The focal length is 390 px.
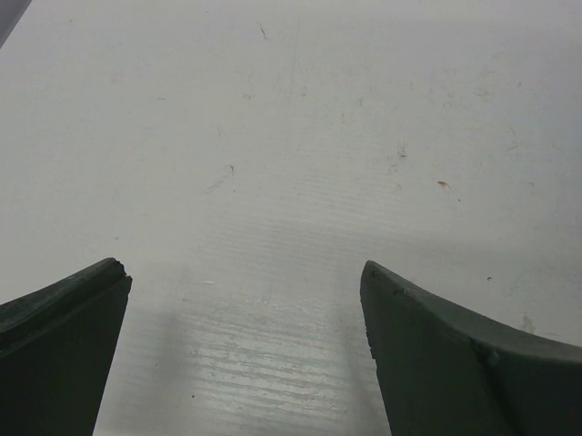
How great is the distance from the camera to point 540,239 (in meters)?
0.206

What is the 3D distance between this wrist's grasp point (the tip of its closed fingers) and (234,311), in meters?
0.047

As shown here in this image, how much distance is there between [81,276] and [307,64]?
0.681 ft

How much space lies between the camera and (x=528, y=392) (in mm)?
64

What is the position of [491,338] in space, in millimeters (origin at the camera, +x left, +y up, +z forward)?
(-40, -24, 82)

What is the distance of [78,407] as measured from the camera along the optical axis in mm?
101

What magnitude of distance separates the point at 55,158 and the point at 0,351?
191 millimetres

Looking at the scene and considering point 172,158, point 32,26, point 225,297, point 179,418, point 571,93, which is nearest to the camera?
point 179,418

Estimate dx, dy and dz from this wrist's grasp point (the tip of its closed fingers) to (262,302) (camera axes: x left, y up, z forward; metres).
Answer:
(-0.005, -0.022, 0.041)

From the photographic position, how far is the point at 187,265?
0.196 metres

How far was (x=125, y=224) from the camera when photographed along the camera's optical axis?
0.675 feet

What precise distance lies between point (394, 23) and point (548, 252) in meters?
0.182

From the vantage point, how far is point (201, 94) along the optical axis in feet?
0.821

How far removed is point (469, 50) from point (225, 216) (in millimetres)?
198

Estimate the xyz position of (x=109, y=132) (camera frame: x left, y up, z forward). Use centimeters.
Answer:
(11.3, 5.4, 23.5)

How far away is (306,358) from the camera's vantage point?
17.7 centimetres

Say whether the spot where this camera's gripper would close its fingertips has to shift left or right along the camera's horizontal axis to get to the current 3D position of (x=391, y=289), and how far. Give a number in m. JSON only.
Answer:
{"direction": "right", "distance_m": 0.050}

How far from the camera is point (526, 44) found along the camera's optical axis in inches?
10.78

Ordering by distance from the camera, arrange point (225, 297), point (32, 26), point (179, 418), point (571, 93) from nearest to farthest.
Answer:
point (179, 418), point (225, 297), point (571, 93), point (32, 26)

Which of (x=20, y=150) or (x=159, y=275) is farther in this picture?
(x=20, y=150)

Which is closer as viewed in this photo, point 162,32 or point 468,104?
point 468,104

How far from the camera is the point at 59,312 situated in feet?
0.293

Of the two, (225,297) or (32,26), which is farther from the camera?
(32,26)

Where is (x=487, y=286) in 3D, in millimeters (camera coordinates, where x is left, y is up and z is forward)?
(-93, -33, 194)

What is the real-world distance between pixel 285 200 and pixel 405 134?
83 millimetres

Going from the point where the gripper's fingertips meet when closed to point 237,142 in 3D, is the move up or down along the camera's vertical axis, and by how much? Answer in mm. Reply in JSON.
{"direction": "up", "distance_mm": 64}

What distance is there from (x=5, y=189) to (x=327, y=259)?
0.623ft
